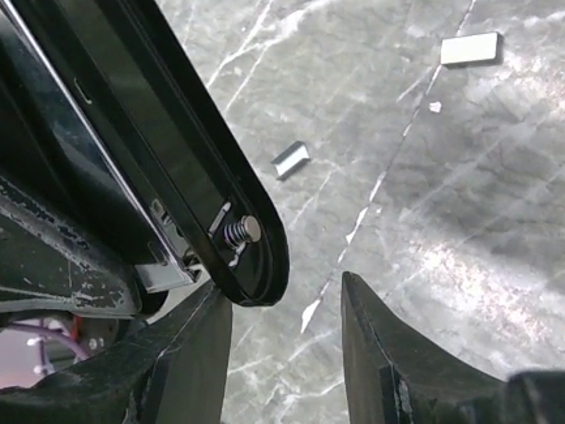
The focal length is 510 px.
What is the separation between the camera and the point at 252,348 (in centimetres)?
34.0

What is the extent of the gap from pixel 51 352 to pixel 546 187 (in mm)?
501

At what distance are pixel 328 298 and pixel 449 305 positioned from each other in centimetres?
7.5

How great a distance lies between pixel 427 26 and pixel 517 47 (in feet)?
0.165

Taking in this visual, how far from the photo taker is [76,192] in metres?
0.127

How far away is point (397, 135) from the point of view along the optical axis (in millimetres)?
271

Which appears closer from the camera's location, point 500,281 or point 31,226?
point 31,226

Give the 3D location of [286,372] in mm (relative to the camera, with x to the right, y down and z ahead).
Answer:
(3, 100, 318)

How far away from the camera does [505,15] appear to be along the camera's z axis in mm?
233

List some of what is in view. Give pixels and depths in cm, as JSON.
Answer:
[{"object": "small spring", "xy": [231, 230], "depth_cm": 12.5}]

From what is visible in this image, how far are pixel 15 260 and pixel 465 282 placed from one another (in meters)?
0.191

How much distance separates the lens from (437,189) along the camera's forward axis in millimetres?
253

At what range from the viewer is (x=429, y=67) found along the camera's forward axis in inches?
10.21

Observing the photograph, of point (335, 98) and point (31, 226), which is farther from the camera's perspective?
point (335, 98)

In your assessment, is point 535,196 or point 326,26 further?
point 326,26

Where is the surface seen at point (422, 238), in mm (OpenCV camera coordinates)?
(71, 13, 258)

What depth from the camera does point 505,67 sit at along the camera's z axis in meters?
0.233

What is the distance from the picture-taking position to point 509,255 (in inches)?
8.95
